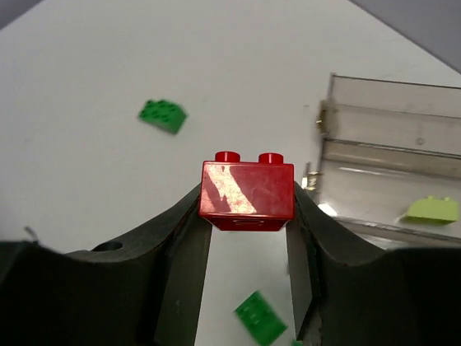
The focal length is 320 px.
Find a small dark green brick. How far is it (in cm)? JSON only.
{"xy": [260, 320], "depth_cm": 32.0}
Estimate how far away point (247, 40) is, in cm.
47.7
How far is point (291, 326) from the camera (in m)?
0.33
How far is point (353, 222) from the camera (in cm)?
35.9
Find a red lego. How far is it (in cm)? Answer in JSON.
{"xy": [245, 195], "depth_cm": 10.8}
